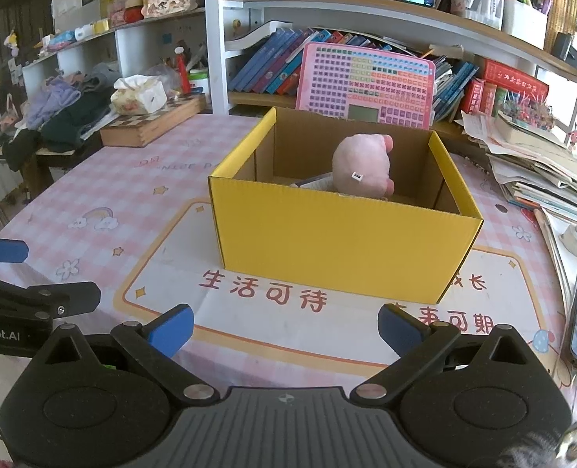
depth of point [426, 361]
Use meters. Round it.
0.06 meters.
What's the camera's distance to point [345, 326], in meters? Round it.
0.27 meters.
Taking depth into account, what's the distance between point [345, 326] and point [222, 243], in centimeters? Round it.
15 centimeters.
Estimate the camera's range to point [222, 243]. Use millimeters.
294 millimeters.
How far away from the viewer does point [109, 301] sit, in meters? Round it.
0.28 meters.
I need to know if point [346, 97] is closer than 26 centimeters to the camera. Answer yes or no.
No.
